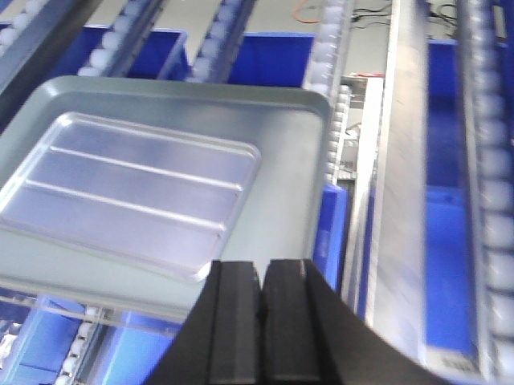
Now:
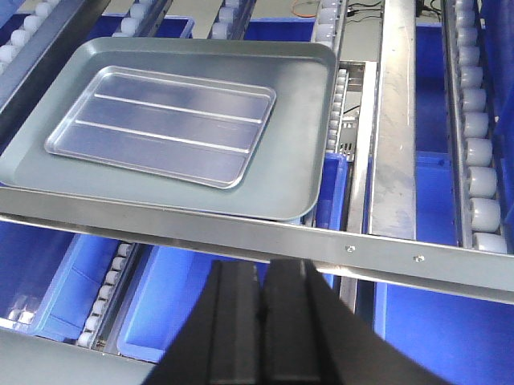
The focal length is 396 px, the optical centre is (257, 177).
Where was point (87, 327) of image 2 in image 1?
[64, 369]
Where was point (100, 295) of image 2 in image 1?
[79, 335]
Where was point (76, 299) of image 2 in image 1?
[52, 342]
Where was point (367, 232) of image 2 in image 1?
hidden
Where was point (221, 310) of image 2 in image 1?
on the gripper
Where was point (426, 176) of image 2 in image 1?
[433, 212]
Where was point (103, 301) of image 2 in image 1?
[82, 341]
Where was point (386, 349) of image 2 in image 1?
on the gripper
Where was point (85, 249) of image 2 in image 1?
hidden
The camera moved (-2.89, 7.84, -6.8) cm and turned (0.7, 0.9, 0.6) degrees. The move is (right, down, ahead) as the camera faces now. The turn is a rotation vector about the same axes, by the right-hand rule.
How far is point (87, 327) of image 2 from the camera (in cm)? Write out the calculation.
Same point in image 1: (64, 369)
Lens distortion: small
Without the rotation = (64, 369) rotated by (-0.7, -0.9, -0.6) degrees = (57, 379)
Disparity in y = 379 − 327 = 52 px
Pixels from centre = 379 − 177 = 202 px
Depth = (focal length × move down − pixels from centre × move ahead) ÷ disparity = (396 × 7.84 − 202 × (-6.8)) ÷ 52 = (3104.64 − (-1373.6)) ÷ 52 = 4478.24 ÷ 52 = 86.1 cm
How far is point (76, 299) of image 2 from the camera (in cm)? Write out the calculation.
Same point in image 1: (52, 342)
Lens distortion: small
Without the rotation = (52, 342) rotated by (-0.7, -0.9, -0.6) degrees = (45, 351)
Disparity in y = 351 − 299 = 52 px
Pixels from centre = 351 − 177 = 174 px
Depth = (focal length × move down − pixels from centre × move ahead) ÷ disparity = (396 × 7.84 − 174 × (-6.8)) ÷ 52 = (3104.64 − (-1183.2)) ÷ 52 = 4287.84 ÷ 52 = 82.5 cm
